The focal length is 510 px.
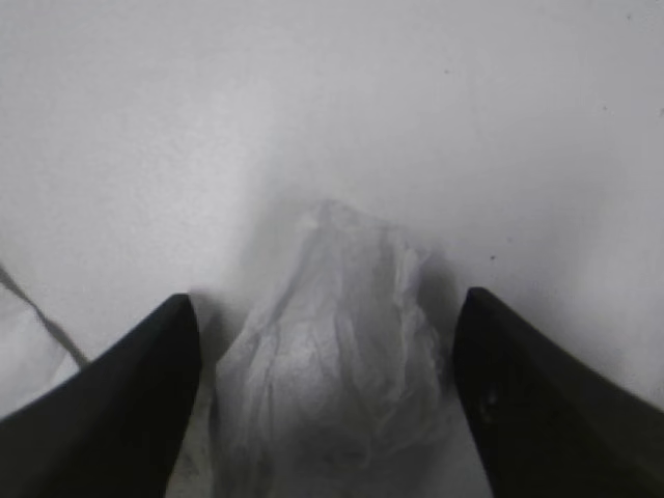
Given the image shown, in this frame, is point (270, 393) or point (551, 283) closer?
point (270, 393)

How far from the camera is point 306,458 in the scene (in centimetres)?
10.6

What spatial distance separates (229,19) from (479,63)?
0.059 meters

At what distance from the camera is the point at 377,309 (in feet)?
0.363

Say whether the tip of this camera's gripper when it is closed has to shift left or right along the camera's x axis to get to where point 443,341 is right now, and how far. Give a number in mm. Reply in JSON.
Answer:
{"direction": "right", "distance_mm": 28}

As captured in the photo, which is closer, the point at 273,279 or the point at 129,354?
the point at 129,354

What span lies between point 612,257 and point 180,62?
11.3cm

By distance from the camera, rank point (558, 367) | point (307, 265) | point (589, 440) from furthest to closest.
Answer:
point (307, 265)
point (558, 367)
point (589, 440)

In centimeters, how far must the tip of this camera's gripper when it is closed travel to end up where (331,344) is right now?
1.7

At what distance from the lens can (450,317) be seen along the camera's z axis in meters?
0.127

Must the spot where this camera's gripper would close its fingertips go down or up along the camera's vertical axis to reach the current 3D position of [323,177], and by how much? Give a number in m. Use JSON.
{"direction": "up", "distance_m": 0.038}

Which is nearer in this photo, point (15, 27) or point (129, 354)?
point (129, 354)

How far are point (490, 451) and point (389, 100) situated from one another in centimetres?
7.9

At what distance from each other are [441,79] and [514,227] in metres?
0.039

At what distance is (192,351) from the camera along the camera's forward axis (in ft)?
0.373

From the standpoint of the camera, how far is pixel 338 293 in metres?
0.108

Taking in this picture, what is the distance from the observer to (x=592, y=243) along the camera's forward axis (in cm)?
12.4

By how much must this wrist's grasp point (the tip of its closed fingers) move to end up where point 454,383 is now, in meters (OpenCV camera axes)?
(0.030, 0.011, 0.002)

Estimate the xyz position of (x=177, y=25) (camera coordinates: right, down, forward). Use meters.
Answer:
(-0.036, -0.047, 0.118)

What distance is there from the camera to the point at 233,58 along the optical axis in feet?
0.389

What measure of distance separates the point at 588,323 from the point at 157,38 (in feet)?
0.402

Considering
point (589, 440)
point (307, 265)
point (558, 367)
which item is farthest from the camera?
point (307, 265)

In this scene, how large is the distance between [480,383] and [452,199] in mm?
42

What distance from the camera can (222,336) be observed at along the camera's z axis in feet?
0.400

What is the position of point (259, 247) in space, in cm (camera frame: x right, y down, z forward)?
(-1.8, 0.4, 12.0)

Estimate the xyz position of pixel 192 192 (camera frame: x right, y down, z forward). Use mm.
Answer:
(-33, -9, 120)

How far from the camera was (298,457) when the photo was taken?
106 millimetres
